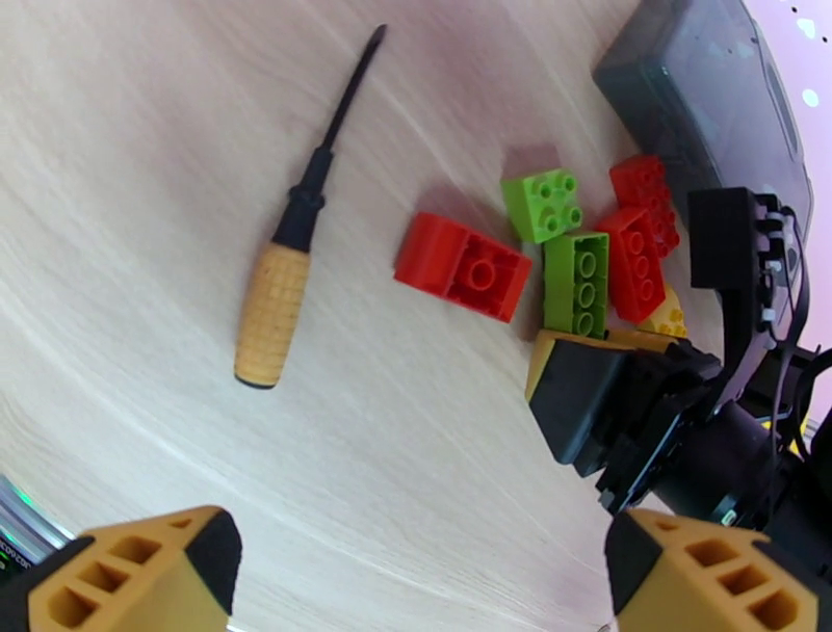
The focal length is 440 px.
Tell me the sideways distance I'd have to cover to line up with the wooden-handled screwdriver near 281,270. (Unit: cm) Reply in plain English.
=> In the left-right direction, the wooden-handled screwdriver near 281,270 is displaced from the claw by 5.2 centimeters left.
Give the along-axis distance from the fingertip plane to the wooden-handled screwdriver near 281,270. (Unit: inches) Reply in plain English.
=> Depth-wise, along the approach, the wooden-handled screwdriver near 281,270 lies in front of the fingers by 3.5 inches.
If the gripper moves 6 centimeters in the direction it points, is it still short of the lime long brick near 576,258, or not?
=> yes
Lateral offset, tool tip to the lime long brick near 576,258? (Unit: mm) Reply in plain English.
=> Relative to the jaws, the side-to-side position of the lime long brick near 576,258 is 79 millimeters right.
